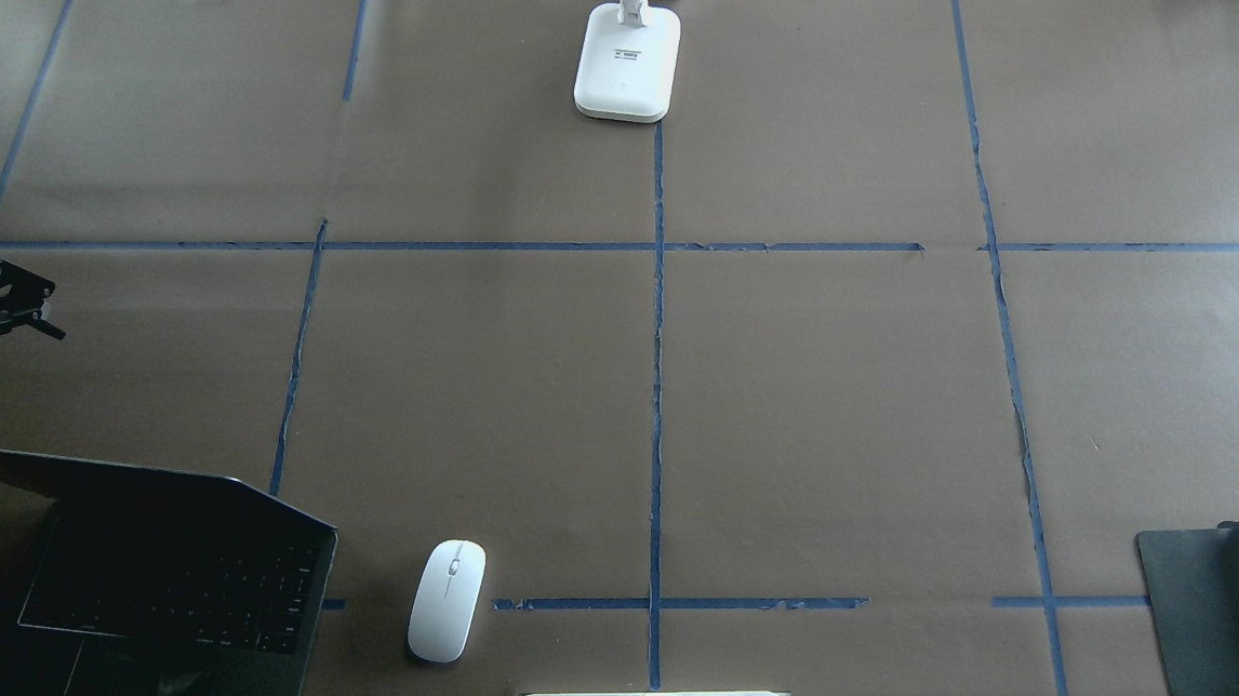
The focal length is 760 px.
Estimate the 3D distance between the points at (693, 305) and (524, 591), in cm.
35.7
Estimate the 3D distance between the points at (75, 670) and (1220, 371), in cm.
122.0
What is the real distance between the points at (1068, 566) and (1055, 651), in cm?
8.4
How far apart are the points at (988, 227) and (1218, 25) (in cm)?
47.6
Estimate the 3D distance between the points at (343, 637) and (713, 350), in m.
0.475
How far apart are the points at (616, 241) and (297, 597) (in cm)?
50.3
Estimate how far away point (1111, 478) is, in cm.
80.4
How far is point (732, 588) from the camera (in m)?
0.764
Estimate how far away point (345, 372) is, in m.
0.838
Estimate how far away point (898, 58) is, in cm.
99.7
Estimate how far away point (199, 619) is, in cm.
73.6
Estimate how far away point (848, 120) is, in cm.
97.1
